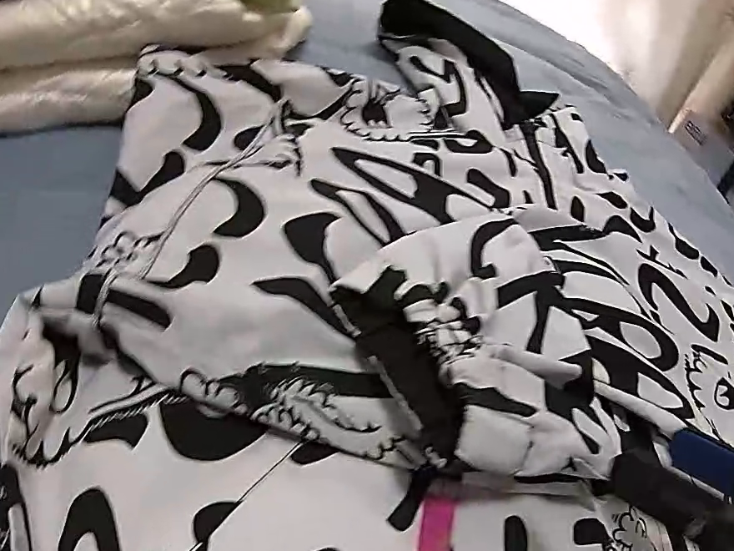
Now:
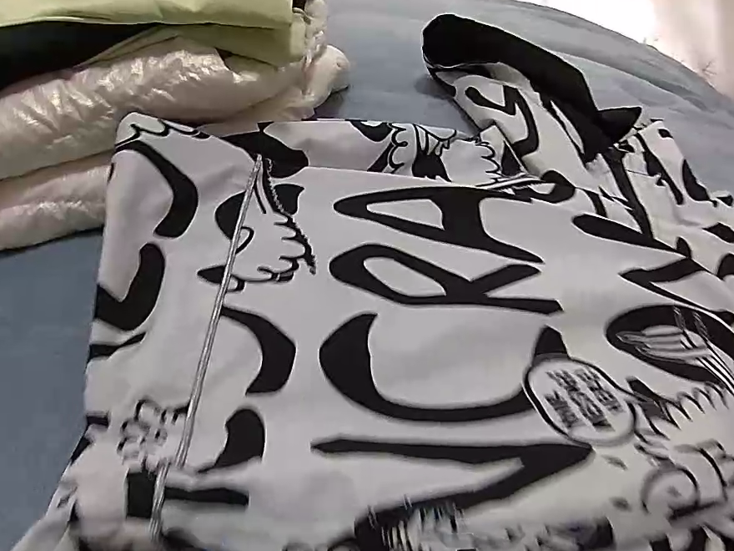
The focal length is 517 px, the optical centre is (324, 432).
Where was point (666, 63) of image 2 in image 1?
[590, 60]
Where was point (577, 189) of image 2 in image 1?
[495, 148]
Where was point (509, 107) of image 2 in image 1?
[446, 76]
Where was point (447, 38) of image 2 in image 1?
[402, 13]
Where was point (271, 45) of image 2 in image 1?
out of view
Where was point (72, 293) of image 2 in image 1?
[72, 171]
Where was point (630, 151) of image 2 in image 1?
[542, 126]
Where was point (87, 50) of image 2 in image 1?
out of view
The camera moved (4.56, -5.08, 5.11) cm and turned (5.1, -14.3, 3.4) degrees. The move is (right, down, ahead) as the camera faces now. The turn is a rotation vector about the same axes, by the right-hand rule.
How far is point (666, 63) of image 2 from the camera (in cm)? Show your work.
Match in image 1: (590, 60)
Lens distortion: too large to triangulate
Depth by eye ≈ 63.8 cm
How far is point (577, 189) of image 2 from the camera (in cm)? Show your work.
Match in image 1: (495, 148)
Lens distortion: too large to triangulate
Depth by eye ≈ 29.4 cm
